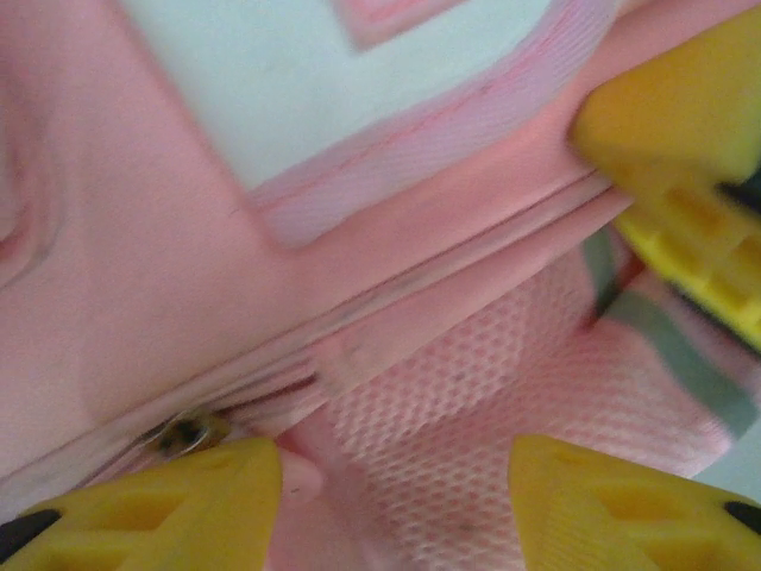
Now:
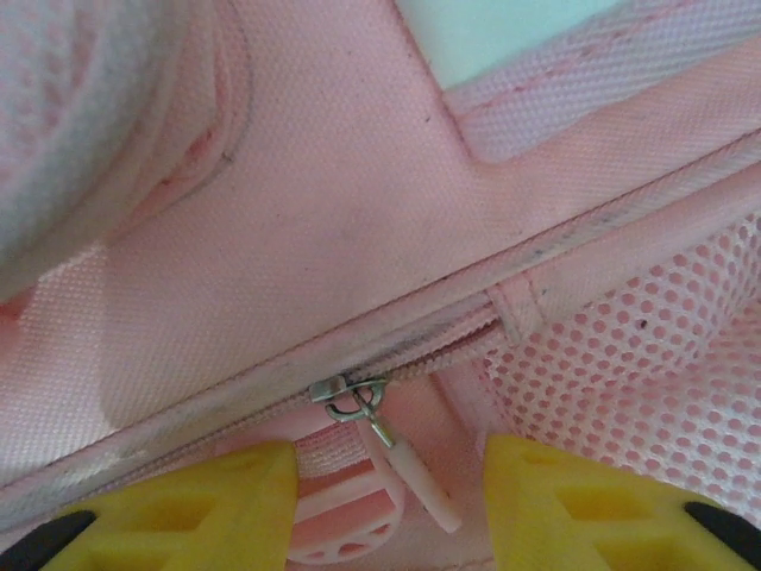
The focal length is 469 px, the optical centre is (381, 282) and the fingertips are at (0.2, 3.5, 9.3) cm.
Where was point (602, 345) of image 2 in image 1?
[420, 396]
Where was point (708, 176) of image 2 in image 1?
[488, 247]
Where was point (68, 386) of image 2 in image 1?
out of view
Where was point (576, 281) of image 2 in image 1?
[385, 338]
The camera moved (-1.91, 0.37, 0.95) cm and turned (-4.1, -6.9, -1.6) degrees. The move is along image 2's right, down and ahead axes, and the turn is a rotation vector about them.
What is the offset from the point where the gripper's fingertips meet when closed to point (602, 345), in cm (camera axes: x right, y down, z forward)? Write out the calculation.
Match in image 1: (420, 396)
Lens distortion: small
Without the rotation = (420, 396) rotated by (4.1, 6.9, 1.6) degrees = (474, 364)
Parallax in x = 474 − 602 = -128 px
Pixels from centre = 474 − 381 = 93 px
Depth = (focal length × move right − pixels from centre × move ahead) / parallax = (469 × (-1.91) − 93 × 0.95) / (-128) = (-895.79 − 88.35) / (-128) = -984.14 / (-128) = 7.7 cm
Right of the camera = (x − centre x) × depth / focal length = (602 − 381) × 7.7 / 469 = 3.6 cm
Down from the camera = (y − centre y) × depth / focal length = (345 − 282) × 7.7 / 469 = 1.0 cm
Offset = (right, down, depth) − fingertips = (3.6, 1.0, 7.7) − (0.2, 3.5, 9.3) = (3.4, -2.5, -1.6) cm
Would closing now pinch that exact spot? no
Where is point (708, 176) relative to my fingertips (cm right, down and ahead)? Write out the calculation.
Match in image 1: (488, 247)
Lens distortion: small
Without the rotation = (488, 247) rotated by (4.1, 6.9, 1.6) degrees = (552, 215)
Parallax in x = 552 − 708 = -156 px
Pixels from centre = 552 − 381 = 171 px
Depth = (focal length × move right − pixels from centre × move ahead) / parallax = (469 × (-1.91) − 171 × 0.95) / (-156) = (-895.79 − 162.45) / (-156) = -1058.24 / (-156) = 6.8 cm
Right of the camera = (x − centre x) × depth / focal length = (708 − 381) × 6.8 / 469 = 4.7 cm
Down from the camera = (y − centre y) × depth / focal length = (176 − 282) × 6.8 / 469 = -1.5 cm
Offset = (right, down, depth) − fingertips = (4.7, -1.5, 6.8) − (0.2, 3.5, 9.3) = (4.5, -5.0, -2.5) cm
Would closing now pinch that exact spot? no
